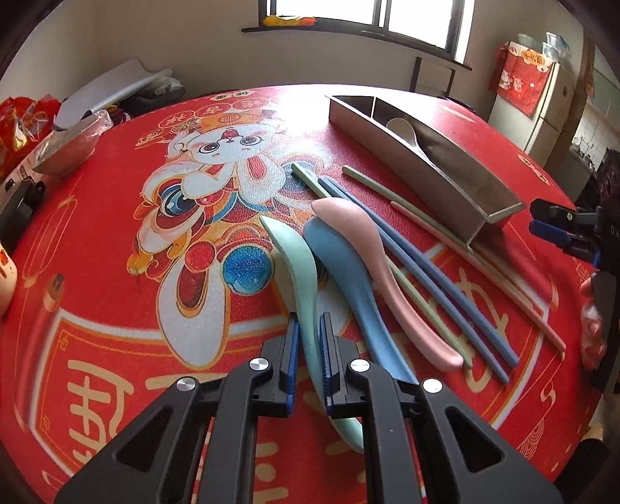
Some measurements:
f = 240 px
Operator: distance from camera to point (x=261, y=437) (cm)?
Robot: 9.3 cm
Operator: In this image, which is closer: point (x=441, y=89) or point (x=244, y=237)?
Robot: point (x=244, y=237)
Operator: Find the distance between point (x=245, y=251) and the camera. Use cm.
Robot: 16.3 cm
